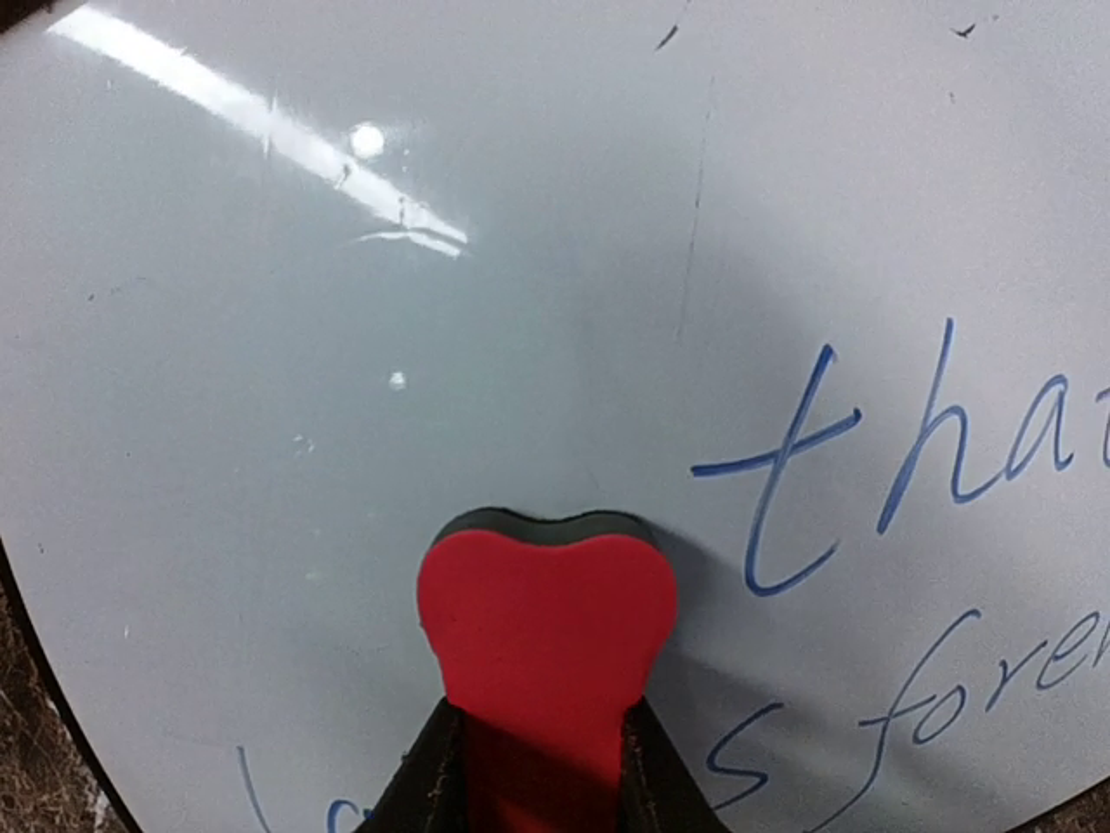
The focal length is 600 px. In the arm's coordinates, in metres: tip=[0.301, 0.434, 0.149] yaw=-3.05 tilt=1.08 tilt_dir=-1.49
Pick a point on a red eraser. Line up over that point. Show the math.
Red eraser: at (547, 627)
Where the gripper would land: (541, 719)
Error right in the image ≈ 0.000 m
Error up in the image ≈ 0.011 m
Image right, in the arm's axes = (cos(yaw), sin(yaw)) = (cos(-3.05), sin(-3.05)) = (-0.996, -0.091)
Image up, in the arm's axes = (-sin(yaw), cos(yaw)) = (0.091, -0.996)
Move = error right × image right + error up × image up = 0.000 × (-0.996, -0.091) + 0.011 × (0.091, -0.996) = (0.001, -0.011) m
New position = tip + move = (0.301, 0.434) + (0.001, -0.011) = (0.302, 0.423) m
Distance to move = √(0.001² + (-0.011)²) = 0.011 m
Lined up to begin with (within 0.02 m)? 0.011 < 0.02, so yes
